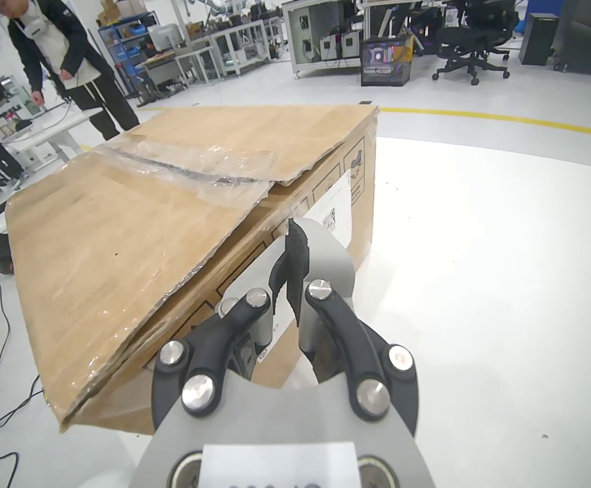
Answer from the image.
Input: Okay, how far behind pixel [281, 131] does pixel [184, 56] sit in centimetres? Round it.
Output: 352
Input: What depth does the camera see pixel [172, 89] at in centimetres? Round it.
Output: 400
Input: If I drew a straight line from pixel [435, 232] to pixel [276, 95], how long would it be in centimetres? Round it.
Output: 309
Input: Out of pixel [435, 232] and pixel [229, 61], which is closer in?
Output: pixel [435, 232]
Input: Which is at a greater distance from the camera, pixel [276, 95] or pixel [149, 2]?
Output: pixel [149, 2]
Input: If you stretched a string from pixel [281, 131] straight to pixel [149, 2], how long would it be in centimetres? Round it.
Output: 616
